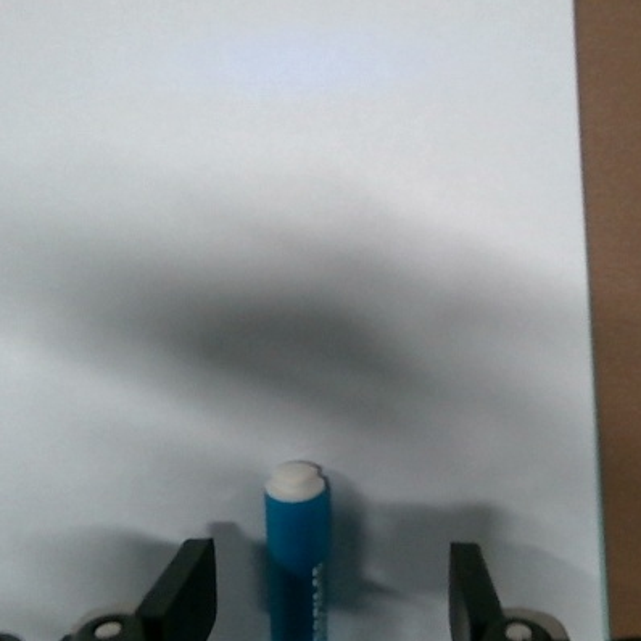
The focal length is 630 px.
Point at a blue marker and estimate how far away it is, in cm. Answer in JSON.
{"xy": [297, 604], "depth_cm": 15.7}
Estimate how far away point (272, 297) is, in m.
0.157
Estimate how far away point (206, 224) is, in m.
0.153
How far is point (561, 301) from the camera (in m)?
0.162
